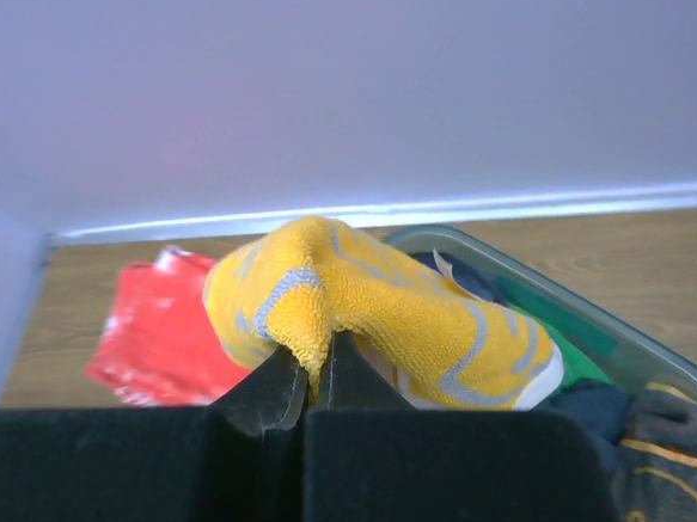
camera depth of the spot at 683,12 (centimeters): 34.1
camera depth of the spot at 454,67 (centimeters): 40.6
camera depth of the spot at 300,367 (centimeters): 9.9
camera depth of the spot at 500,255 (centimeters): 46.3
